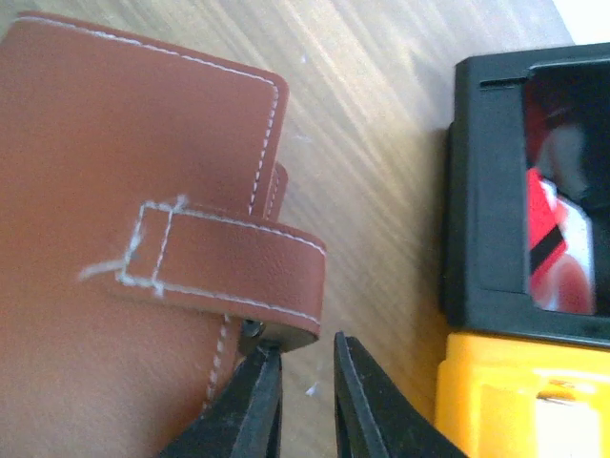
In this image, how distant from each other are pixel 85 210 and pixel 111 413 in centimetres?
3.9

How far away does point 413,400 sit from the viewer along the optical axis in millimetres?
154

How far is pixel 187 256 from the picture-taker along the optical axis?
0.075 meters

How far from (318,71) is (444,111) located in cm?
8.4

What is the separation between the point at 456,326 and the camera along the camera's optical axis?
0.132 metres

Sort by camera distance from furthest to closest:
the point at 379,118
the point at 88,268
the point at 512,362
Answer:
the point at 379,118, the point at 512,362, the point at 88,268

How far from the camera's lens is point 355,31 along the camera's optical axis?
0.173 m

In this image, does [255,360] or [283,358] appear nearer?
[255,360]

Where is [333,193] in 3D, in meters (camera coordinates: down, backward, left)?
(-0.015, -0.149, -0.011)

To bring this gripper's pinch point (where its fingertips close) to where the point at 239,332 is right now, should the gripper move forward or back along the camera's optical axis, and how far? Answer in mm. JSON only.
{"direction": "back", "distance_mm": 19}

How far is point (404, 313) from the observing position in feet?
0.523

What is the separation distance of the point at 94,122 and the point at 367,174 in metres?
0.108

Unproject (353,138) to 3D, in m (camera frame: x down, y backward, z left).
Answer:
(-0.039, -0.160, -0.020)

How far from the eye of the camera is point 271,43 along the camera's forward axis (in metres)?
0.145

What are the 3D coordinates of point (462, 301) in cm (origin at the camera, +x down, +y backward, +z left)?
(2.5, -13.3, -5.6)

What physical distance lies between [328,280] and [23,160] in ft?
0.322

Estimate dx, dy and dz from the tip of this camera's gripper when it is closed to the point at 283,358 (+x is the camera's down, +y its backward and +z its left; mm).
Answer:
(10, -29, 8)

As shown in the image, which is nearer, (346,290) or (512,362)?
(512,362)

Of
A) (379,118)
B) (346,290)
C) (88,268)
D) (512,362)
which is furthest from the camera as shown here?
(379,118)

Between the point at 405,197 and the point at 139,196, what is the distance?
124 mm

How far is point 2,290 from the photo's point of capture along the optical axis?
2.69 inches

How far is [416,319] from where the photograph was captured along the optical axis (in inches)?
6.40

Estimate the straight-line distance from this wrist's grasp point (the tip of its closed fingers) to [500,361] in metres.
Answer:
0.070

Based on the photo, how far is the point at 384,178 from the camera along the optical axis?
6.56 inches

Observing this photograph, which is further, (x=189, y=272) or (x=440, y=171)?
(x=440, y=171)

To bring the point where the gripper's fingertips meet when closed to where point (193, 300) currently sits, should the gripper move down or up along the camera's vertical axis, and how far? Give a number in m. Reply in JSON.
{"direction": "up", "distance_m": 0.019}

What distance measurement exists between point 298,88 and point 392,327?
0.342ft
